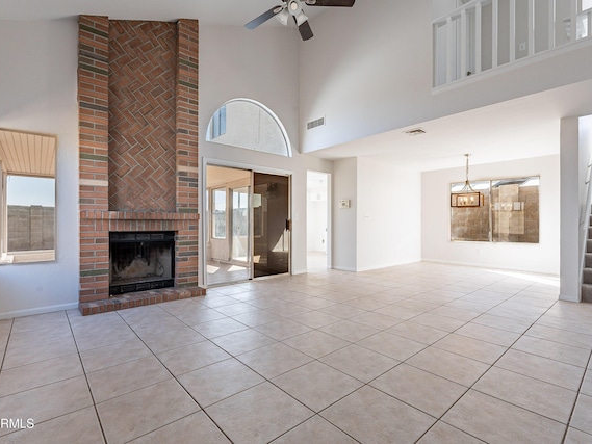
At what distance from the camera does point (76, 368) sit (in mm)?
2275

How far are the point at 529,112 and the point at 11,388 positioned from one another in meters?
5.85

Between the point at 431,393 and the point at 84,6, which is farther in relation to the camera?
the point at 84,6

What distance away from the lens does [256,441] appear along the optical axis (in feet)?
5.01

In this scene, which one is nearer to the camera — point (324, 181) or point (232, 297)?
point (232, 297)

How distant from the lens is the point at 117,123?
13.4 ft

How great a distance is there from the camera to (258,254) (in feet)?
19.2

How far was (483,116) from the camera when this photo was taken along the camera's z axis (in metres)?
4.06

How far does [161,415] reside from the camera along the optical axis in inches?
67.7

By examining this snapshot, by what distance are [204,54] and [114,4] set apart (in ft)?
4.53

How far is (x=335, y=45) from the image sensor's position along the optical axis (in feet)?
18.3

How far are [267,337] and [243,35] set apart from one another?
16.8 ft

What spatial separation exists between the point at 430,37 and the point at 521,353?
3962 mm

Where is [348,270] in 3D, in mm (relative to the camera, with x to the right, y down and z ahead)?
(1142, 1081, 6706)

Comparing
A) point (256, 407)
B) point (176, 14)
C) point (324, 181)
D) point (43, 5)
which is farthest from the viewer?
point (324, 181)

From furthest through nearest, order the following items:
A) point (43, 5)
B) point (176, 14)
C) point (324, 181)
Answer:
1. point (324, 181)
2. point (176, 14)
3. point (43, 5)

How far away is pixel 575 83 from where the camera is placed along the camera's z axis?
315 cm

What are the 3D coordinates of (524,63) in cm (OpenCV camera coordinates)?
(253, -175, 339)

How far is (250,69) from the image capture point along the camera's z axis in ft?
17.9

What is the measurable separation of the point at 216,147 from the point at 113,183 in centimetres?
164

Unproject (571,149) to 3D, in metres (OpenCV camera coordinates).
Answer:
(3.83, -1.01, 4.27)

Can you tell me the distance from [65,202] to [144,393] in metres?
2.95

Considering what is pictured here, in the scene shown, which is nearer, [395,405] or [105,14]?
[395,405]
